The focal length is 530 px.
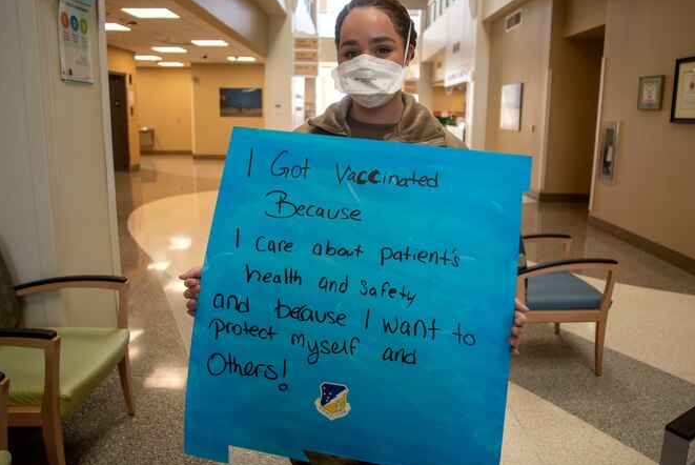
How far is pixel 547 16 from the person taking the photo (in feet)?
28.0

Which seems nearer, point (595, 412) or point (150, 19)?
point (595, 412)

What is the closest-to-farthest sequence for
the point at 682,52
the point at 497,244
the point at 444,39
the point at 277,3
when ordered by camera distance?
the point at 497,244 < the point at 682,52 < the point at 277,3 < the point at 444,39

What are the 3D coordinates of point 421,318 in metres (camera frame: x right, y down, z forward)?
(0.15, 0.17, 1.04)

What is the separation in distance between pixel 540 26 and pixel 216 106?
33.2ft

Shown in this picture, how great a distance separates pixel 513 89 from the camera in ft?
33.6

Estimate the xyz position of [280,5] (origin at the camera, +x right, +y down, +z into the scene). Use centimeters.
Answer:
(-140, -471, 1101)

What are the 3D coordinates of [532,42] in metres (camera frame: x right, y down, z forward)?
(3.28, -3.36, 9.27)

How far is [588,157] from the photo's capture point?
348 inches

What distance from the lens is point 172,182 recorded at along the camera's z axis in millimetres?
10479

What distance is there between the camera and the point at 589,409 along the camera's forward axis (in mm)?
2514

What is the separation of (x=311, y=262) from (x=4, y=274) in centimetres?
188

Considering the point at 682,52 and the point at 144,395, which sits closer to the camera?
the point at 144,395

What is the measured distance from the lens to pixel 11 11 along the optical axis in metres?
2.23

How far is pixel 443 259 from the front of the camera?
1037 mm

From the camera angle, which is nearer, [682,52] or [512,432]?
[512,432]

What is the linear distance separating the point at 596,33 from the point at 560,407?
23.3 ft

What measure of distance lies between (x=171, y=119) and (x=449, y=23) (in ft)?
30.7

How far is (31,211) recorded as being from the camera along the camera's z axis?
2.39 meters

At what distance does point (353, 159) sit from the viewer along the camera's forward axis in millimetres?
1077

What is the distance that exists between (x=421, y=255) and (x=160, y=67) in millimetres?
18445

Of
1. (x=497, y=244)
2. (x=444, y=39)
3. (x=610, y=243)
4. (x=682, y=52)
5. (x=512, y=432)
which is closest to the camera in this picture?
(x=497, y=244)

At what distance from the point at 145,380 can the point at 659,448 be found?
7.99 ft
